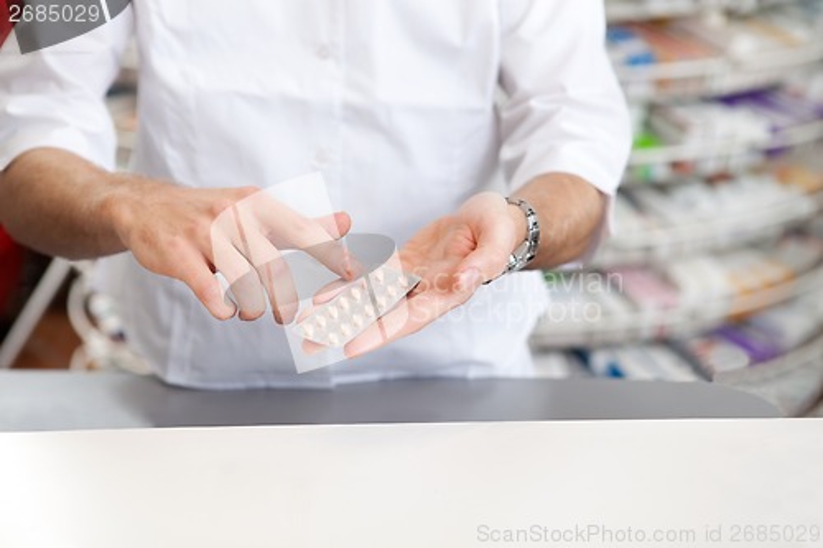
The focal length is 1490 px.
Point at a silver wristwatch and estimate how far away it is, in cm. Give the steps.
Location: (529, 241)
Edges: (517, 270), (527, 203)
Size in pixels = √((527 − 517)² + (270 − 203)²) = 68 px
Real size ≈ 5.5 cm
Depth = focal length × real size ÷ size in pixels = 1490 × 5.5 ÷ 68 = 120.5 cm
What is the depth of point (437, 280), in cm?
111.0
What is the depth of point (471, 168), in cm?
136.4
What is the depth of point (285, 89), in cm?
128.7
